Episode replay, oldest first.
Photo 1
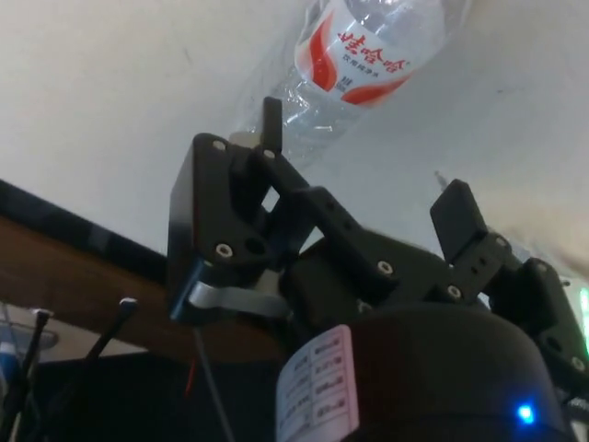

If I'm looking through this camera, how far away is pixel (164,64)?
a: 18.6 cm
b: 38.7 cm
b
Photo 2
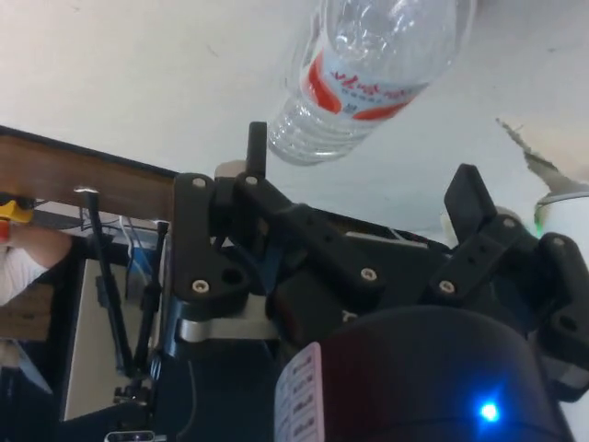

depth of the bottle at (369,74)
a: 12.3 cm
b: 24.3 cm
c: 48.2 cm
b
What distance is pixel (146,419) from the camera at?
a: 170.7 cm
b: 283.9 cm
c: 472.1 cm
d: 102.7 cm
d
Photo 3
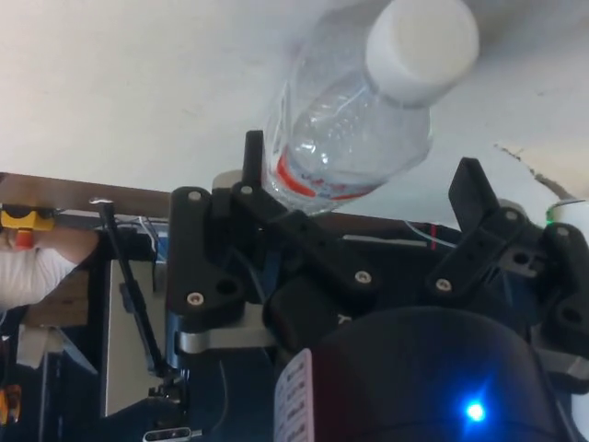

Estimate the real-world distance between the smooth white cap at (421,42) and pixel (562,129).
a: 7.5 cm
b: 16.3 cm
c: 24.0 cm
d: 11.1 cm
c
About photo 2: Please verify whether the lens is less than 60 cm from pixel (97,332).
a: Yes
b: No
b
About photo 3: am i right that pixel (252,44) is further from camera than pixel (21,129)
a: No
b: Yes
a
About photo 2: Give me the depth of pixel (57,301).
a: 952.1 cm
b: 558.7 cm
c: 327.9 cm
c
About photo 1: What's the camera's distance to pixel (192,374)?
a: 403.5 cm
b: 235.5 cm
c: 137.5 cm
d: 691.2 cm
c
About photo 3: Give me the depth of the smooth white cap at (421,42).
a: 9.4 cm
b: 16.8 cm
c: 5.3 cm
b
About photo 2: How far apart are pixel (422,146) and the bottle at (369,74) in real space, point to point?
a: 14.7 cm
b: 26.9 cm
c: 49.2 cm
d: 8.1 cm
b
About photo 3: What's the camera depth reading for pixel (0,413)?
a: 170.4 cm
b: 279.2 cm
b
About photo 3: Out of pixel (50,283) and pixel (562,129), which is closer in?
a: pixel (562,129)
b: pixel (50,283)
a
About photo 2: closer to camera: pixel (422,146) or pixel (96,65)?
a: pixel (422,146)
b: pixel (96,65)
b
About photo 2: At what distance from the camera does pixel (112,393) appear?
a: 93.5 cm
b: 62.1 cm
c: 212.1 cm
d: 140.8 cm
d
